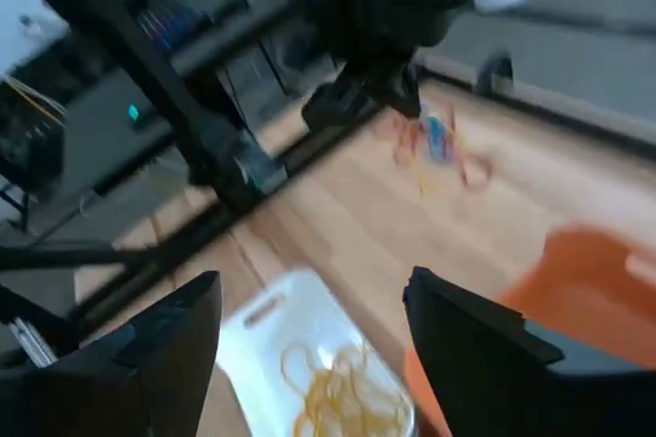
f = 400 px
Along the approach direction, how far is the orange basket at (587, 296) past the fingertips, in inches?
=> ~8.4in
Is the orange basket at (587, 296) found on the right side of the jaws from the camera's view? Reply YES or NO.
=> YES
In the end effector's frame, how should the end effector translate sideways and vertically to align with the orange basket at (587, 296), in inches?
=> right: 10.5in and down: 5.4in
